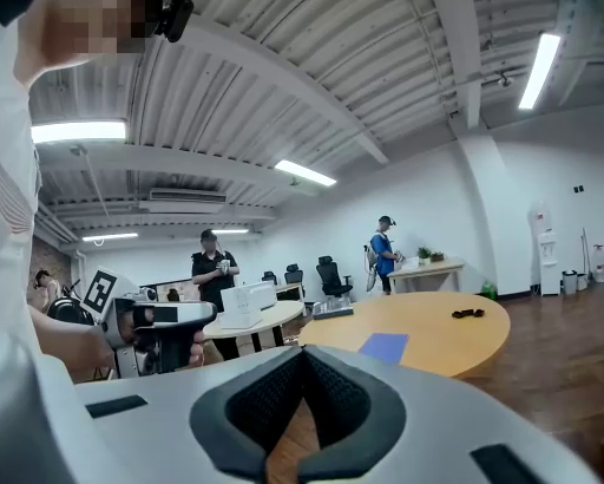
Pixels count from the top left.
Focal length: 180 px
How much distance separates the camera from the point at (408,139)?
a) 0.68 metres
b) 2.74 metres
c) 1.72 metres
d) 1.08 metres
b
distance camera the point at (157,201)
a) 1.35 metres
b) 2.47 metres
b
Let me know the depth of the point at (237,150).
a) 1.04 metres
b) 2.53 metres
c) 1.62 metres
b
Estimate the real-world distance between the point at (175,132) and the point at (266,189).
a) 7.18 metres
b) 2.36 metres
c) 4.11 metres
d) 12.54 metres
b
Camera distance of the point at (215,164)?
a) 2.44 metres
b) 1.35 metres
a
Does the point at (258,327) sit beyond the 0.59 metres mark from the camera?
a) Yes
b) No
a
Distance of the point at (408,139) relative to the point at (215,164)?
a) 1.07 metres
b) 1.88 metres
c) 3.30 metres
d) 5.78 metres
c
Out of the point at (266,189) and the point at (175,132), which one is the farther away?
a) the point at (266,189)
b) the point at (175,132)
a
